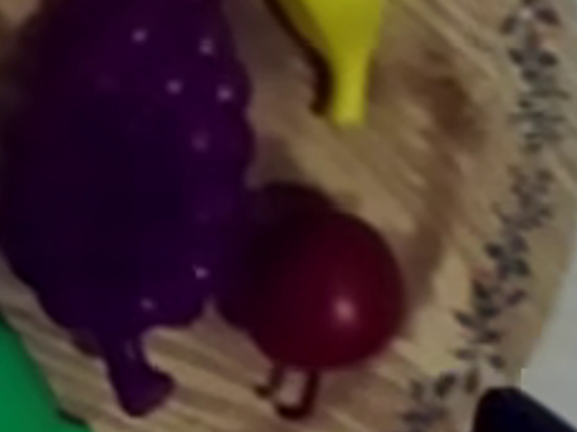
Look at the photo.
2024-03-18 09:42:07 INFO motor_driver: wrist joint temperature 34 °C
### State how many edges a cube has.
12 edges

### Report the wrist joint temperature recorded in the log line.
The wrist joint temperature was 34 °C.

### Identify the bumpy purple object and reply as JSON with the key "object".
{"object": "toy bunch of grapes"}

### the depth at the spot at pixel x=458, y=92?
about 32.6 centimetres

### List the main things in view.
Toy purple grapes, dark red round toy fruit, part of a yellow item, part of a green item, patterned wooden surface, dark object at the corner

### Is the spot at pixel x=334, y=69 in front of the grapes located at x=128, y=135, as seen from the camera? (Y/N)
N

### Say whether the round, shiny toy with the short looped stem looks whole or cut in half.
It looks whole.

